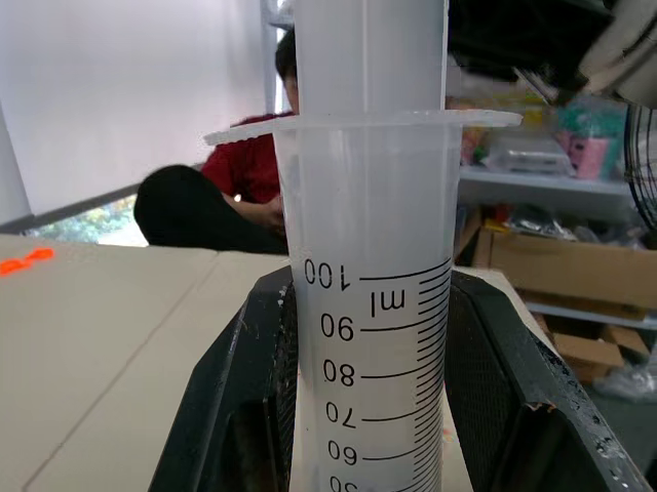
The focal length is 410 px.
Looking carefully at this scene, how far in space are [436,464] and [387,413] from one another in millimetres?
25

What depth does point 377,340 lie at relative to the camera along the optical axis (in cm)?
7.5

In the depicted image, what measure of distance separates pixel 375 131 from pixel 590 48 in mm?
132

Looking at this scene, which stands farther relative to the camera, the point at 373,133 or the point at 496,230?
the point at 496,230

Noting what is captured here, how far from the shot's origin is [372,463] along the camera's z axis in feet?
0.277

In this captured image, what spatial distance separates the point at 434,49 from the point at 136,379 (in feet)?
1.108

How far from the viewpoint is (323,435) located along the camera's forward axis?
0.088 metres

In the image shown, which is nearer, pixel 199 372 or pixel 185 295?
pixel 199 372

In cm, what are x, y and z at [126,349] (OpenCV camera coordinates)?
(-17.9, 9.0, 35.7)

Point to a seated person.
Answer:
(221, 199)

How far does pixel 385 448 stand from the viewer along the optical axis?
3.26 inches

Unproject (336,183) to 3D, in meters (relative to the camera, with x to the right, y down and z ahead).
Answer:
(0.001, -0.011, 0.070)

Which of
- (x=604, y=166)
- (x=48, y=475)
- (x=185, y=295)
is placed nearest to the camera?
(x=48, y=475)

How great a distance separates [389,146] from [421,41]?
0.064 ft

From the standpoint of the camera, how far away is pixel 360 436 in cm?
8.3

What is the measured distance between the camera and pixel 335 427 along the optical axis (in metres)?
0.086

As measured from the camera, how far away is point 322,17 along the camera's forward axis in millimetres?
68

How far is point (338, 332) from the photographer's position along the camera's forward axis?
0.077m
